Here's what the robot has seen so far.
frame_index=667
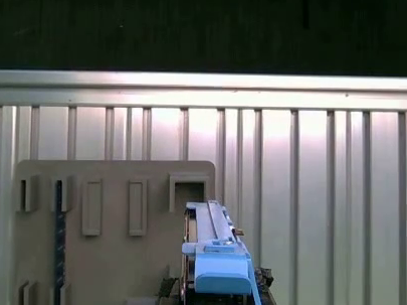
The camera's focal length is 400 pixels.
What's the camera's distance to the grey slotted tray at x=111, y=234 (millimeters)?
410
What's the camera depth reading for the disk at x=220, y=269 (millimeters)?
134
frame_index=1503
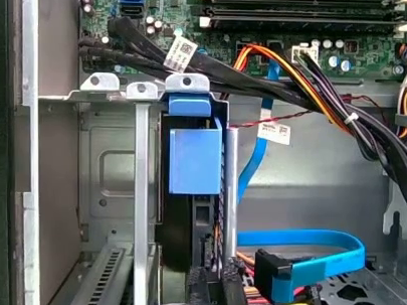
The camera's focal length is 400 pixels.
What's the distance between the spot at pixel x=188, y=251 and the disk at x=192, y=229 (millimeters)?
9
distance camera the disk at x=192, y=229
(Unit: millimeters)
167
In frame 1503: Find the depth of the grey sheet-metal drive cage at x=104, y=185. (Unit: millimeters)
312
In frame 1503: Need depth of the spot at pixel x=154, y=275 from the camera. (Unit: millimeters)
169
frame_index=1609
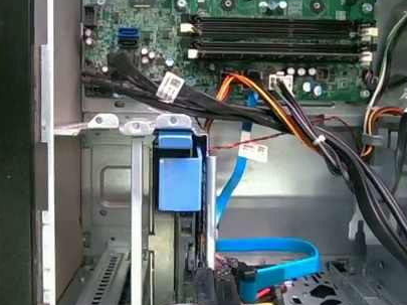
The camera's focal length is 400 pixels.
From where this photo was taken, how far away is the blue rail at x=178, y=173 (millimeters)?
197
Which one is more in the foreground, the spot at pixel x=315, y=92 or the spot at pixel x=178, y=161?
spot at pixel x=178, y=161
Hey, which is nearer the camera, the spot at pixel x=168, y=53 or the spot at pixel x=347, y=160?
spot at pixel x=347, y=160
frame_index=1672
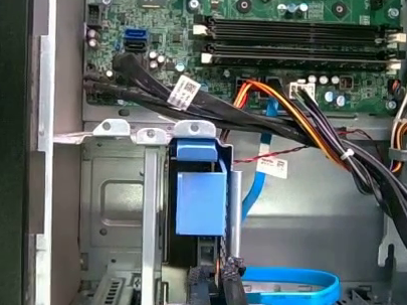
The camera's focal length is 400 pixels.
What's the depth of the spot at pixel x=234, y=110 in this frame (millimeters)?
237
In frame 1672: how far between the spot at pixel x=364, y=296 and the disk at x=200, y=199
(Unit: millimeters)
233
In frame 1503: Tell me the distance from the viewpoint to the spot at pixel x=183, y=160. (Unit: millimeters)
159
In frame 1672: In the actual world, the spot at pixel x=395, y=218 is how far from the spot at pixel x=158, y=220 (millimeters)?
141
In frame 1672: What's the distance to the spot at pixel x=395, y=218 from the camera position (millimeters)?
231
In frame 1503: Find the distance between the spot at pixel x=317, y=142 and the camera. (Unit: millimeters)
324
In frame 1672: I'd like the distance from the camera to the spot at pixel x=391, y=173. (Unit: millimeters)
255
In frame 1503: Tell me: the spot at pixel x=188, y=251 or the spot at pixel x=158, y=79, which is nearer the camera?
spot at pixel x=188, y=251
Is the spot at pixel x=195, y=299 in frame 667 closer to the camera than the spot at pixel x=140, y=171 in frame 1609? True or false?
true
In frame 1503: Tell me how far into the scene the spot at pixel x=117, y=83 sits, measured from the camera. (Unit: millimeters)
153
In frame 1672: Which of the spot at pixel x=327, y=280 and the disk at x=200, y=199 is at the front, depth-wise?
disk at x=200, y=199
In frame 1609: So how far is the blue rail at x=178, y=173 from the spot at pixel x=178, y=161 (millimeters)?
6
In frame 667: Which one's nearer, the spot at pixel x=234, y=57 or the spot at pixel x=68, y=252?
spot at pixel x=68, y=252
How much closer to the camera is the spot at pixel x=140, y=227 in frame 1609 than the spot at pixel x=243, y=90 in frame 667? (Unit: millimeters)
225
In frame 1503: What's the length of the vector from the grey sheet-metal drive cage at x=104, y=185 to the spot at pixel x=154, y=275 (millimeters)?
156
